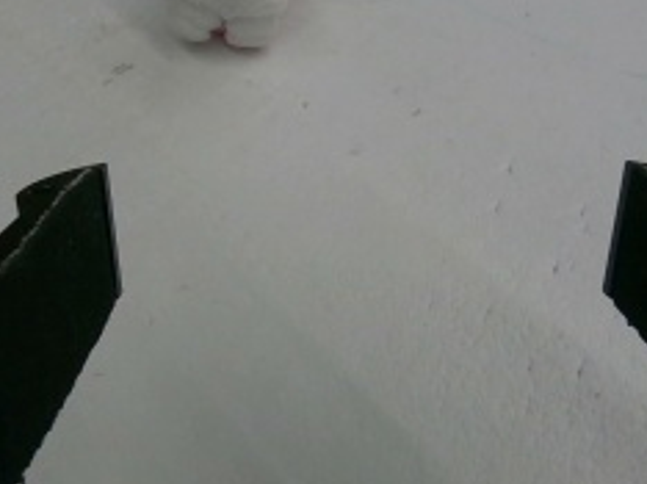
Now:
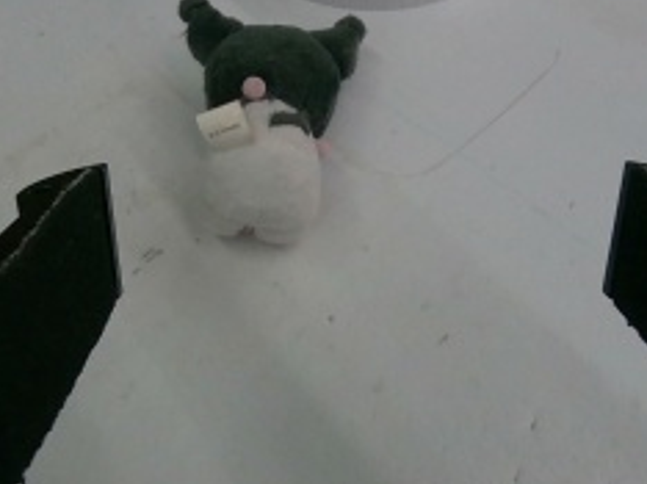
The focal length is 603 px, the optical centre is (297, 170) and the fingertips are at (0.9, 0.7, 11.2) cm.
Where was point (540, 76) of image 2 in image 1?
out of view
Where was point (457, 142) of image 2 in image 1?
out of view
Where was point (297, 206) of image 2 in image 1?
out of view
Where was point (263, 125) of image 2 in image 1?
out of view
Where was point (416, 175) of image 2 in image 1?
[380, 0]
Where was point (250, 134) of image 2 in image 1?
out of view
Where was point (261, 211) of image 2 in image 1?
out of view
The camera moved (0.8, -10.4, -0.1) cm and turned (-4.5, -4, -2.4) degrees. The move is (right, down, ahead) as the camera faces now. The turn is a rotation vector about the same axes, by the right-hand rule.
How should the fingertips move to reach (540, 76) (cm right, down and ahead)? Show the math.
Match in image 1: out of view, so can't triangulate
Depth by eye ~ 31.4 cm
Right of the camera = (x - centre x) * depth / focal length = (540 - 297) * 31.4 / 603 = 12.7 cm
Down from the camera = (y - centre y) * depth / focal length = (76 - 170) * 31.4 / 603 = -4.9 cm
From the fingertips = (right, down, depth) - fingertips = (12.7, -4.9, 31.4) - (0.9, 0.7, 11.2) = (11.8, -5.6, 20.2) cm
Is that point where the fingertips would close? no
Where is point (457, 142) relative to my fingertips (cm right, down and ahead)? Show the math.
Match in image 1: out of view, so can't triangulate
Depth by eye ~ 29.1 cm
Right of the camera = (x - centre x) * depth / focal length = (457 - 297) * 29.1 / 603 = 7.7 cm
Down from the camera = (y - centre y) * depth / focal length = (142 - 170) * 29.1 / 603 = -1.4 cm
From the fingertips = (right, down, depth) - fingertips = (7.7, -1.4, 29.1) - (0.9, 0.7, 11.2) = (6.8, -2.1, 17.9) cm
Is that point where the fingertips would close? no
